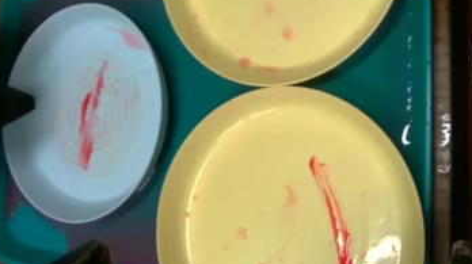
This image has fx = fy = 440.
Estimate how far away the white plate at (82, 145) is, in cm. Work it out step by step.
Actual span ≈ 19.1 cm
Edges: (73, 222), (97, 5)
Span in the image = √((97 − 73)² + (222 − 5)²) = 218 px
Depth = focal length × actual span / span in the image = 440 × 19.1 / 218 = 38.6 cm
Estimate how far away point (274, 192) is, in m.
0.307
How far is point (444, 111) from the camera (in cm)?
27.2
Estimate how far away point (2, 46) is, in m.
0.444
